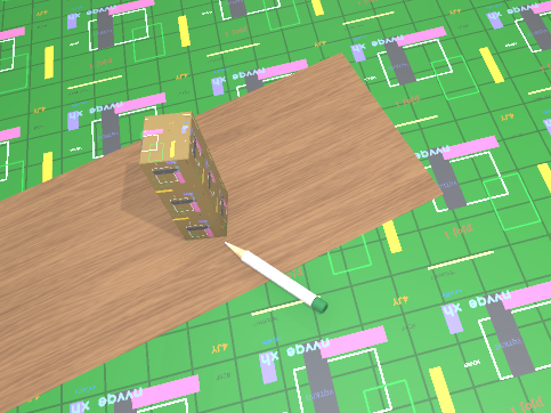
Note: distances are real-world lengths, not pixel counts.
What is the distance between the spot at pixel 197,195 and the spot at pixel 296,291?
5.0 inches
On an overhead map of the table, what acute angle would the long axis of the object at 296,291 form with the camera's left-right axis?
39°
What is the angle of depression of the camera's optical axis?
58°
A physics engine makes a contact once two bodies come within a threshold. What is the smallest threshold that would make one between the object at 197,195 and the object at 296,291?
0.4 inches
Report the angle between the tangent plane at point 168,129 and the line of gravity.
90°
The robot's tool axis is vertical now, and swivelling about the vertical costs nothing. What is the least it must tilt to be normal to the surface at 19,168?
0°
